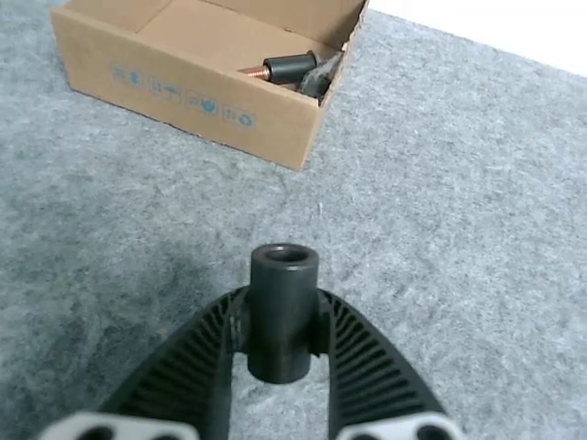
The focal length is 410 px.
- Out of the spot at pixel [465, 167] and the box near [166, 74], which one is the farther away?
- the spot at pixel [465, 167]
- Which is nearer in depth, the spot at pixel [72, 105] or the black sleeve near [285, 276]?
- the black sleeve near [285, 276]
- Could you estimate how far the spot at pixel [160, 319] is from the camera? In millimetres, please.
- 182 millimetres
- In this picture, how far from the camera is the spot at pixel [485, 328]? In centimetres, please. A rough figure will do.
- 21 centimetres
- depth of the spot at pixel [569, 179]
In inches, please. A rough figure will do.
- 12 inches
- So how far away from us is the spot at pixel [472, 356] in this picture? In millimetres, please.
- 201 millimetres
